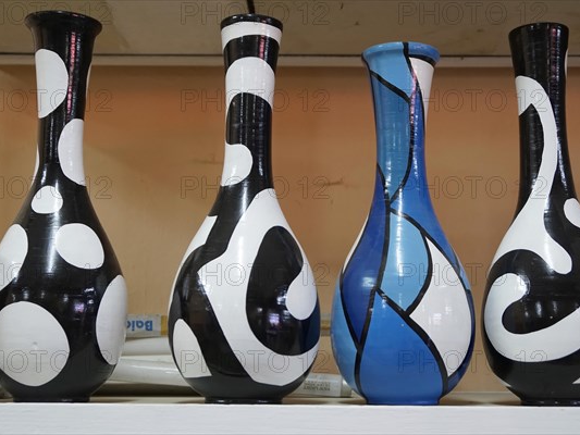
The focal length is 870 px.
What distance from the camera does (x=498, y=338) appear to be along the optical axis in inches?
25.3

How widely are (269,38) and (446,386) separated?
0.30m

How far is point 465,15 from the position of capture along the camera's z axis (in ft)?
2.70

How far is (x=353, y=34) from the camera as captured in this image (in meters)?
0.86

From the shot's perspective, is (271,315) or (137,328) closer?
(271,315)

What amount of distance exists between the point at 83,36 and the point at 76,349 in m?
0.25

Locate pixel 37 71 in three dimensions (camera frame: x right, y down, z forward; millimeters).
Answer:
(-200, -116, 684)

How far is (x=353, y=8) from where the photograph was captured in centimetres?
80

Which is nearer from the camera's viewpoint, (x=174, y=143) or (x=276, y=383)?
(x=276, y=383)

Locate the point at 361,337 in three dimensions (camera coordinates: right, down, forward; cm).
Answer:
(5, 9, 62)

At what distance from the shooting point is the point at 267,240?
2.09 feet

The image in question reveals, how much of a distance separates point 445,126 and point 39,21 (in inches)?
17.6

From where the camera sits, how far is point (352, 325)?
0.63 meters

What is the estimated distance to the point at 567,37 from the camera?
70 centimetres

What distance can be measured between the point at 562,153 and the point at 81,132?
0.38 m

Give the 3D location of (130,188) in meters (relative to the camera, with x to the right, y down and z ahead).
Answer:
(-0.17, -0.03, 0.92)

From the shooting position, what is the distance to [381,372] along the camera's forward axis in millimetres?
611

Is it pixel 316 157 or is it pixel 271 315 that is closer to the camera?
pixel 271 315

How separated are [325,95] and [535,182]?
0.31 meters

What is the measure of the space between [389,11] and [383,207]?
0.77 ft

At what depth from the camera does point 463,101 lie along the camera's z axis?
0.93 meters
